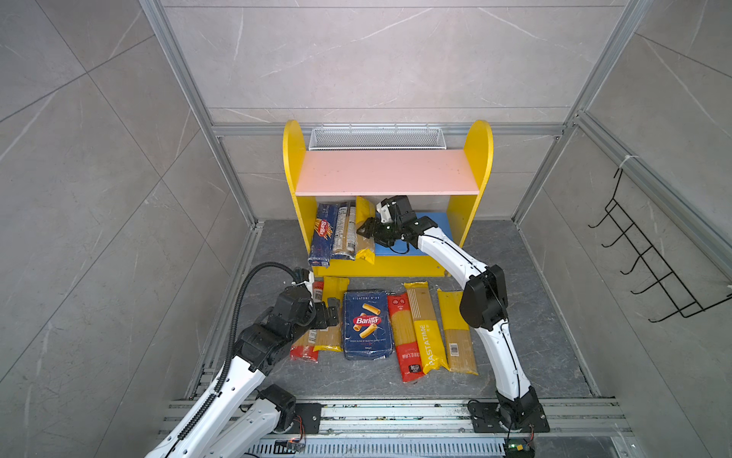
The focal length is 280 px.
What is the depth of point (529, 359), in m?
0.86
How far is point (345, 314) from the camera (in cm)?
87.7
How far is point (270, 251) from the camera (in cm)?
112.6
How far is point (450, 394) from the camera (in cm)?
79.5
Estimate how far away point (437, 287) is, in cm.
101.1
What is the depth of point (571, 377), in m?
0.82
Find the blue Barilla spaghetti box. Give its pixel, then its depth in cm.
(321, 243), 91.4 cm
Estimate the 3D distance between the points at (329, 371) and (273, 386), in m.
0.19
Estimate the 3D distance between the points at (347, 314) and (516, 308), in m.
0.58
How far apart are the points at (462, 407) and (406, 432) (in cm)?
17.3
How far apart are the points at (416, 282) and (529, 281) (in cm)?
42.7
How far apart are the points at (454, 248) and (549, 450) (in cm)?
57.8
